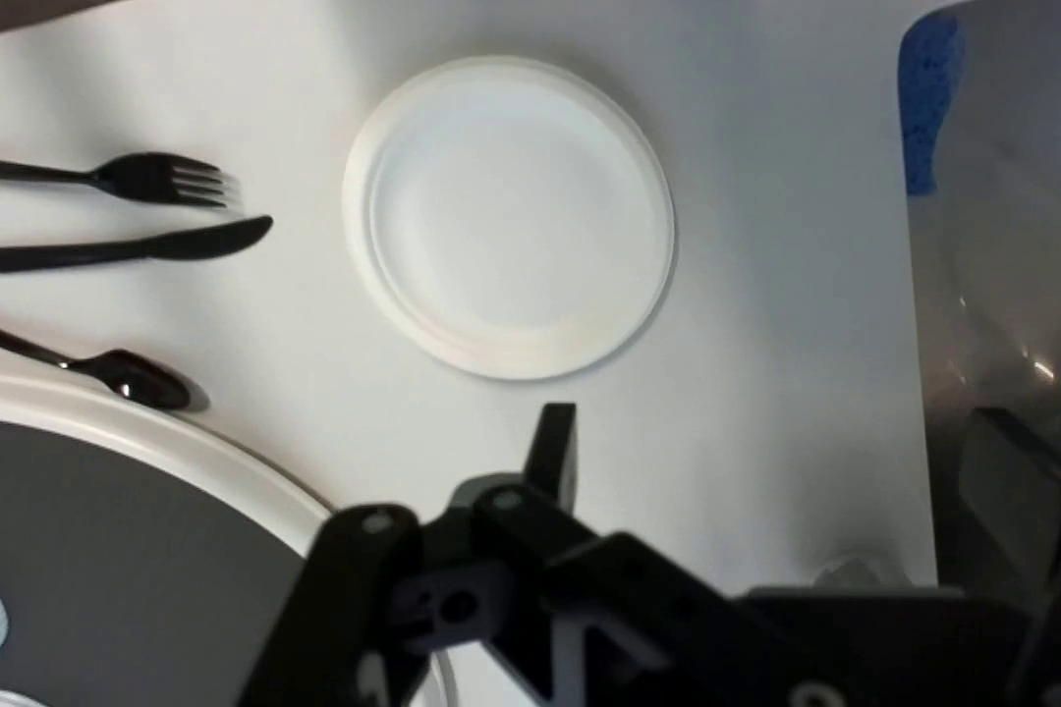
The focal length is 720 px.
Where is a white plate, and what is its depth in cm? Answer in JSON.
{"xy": [508, 202], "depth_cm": 33.6}
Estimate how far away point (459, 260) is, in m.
0.349
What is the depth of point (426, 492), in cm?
41.2
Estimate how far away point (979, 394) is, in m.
0.585
